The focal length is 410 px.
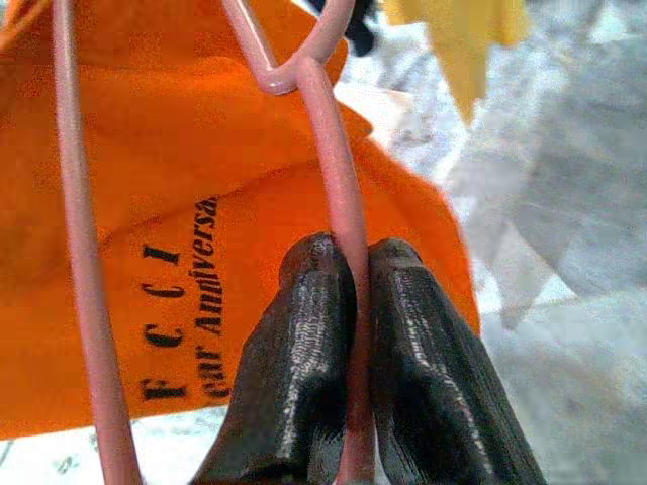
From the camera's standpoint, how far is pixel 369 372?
7.2cm

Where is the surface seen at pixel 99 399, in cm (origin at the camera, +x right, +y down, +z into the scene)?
(-5.1, 3.7, 9.3)

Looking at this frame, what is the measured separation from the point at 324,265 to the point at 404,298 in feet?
0.054

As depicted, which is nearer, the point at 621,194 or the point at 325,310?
the point at 325,310

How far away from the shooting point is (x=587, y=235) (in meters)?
0.732

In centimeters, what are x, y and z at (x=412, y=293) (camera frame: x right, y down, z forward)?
(1.5, 0.9, 6.9)

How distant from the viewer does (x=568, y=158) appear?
791 mm

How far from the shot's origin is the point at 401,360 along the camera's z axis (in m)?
0.061

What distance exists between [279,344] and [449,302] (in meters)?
0.029

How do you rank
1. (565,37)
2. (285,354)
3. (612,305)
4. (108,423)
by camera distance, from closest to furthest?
1. (285,354)
2. (108,423)
3. (612,305)
4. (565,37)

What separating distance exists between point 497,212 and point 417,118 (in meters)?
0.294

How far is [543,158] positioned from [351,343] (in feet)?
2.846

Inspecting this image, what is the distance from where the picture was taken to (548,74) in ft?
2.796

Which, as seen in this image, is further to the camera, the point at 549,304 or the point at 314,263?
the point at 549,304

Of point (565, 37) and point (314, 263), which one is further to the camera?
point (565, 37)

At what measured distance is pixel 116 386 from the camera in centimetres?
9.6

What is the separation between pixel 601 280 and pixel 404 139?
47.8 cm

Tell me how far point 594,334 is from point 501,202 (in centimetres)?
28.2

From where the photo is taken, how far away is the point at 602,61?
0.821 meters

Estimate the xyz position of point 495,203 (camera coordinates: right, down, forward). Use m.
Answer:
(0.339, -0.068, 0.809)

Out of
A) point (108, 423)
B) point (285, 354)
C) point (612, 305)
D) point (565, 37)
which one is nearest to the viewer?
point (285, 354)

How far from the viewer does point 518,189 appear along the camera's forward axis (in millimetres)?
804

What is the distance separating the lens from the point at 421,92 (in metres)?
0.963
